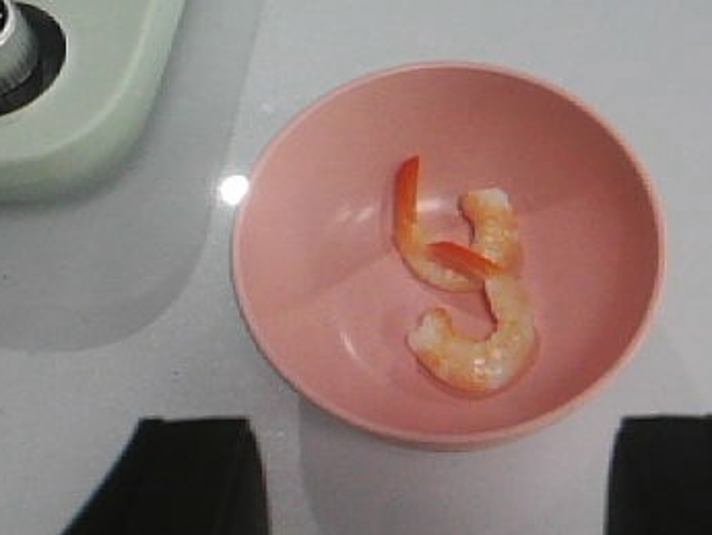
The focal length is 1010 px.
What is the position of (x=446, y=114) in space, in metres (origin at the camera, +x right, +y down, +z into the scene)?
(0.032, -0.054, 0.357)

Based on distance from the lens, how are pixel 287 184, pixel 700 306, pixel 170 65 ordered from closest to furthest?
pixel 287 184
pixel 700 306
pixel 170 65

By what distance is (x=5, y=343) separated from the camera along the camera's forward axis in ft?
1.234

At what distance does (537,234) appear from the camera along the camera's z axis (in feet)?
1.190

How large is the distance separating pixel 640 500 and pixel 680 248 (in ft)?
0.947

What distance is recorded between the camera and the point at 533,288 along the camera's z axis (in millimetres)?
356

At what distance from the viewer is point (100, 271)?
15.25 inches

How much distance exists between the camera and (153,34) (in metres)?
0.369

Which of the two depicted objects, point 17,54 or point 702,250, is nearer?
point 17,54

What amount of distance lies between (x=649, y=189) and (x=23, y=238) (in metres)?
0.233

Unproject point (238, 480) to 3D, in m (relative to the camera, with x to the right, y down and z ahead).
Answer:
(-0.012, 0.021, 0.105)

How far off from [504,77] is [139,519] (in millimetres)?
270

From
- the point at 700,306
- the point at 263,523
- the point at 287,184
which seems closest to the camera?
the point at 263,523

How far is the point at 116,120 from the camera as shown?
35.4 centimetres

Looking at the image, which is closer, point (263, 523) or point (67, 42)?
point (263, 523)

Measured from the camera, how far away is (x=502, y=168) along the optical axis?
36.6 centimetres

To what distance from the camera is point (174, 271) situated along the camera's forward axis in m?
0.385

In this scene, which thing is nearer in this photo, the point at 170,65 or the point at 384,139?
the point at 384,139

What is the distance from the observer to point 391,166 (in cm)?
36.8

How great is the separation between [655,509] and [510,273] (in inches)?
10.29

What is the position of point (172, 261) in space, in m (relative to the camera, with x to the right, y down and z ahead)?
(-0.069, -0.003, 0.387)

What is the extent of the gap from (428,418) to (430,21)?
18.5 cm

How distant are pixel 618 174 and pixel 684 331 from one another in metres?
0.067
